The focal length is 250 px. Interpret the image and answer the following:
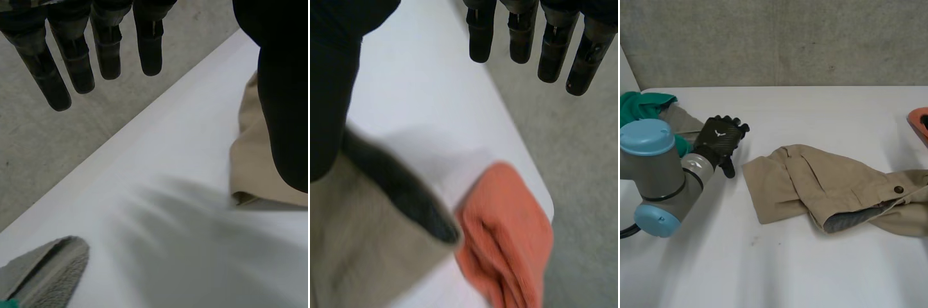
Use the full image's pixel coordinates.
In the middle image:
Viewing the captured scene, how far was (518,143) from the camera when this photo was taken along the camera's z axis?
0.669m

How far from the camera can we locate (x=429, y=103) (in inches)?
16.46

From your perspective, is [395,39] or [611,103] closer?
[395,39]

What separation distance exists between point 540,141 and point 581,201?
0.194 meters

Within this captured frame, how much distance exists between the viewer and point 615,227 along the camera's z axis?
644 millimetres

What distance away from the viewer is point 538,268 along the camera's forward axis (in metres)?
0.355

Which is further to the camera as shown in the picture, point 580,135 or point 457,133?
point 580,135

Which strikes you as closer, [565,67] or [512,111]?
[565,67]

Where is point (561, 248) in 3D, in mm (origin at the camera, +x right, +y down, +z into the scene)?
(289, 277, 737)

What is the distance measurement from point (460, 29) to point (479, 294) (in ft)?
1.983

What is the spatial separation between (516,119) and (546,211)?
0.257 m

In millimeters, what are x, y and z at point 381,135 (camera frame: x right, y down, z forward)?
(-103, -24, 316)

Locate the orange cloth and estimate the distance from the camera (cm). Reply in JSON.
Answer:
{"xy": [511, 236], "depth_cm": 29.8}

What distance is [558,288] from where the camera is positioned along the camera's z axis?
2.578ft

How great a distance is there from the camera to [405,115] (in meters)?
0.364

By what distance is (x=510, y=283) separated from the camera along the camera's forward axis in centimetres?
30.4

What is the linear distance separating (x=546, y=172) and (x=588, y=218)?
16.5 cm

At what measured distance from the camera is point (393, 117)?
13.54 inches
